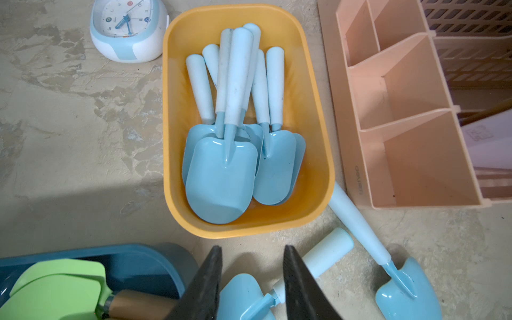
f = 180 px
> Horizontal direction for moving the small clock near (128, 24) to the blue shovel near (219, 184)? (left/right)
Right
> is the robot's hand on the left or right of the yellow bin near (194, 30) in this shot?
Right
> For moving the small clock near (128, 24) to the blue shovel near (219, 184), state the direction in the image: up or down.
Down
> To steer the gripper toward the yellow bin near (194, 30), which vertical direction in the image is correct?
Up
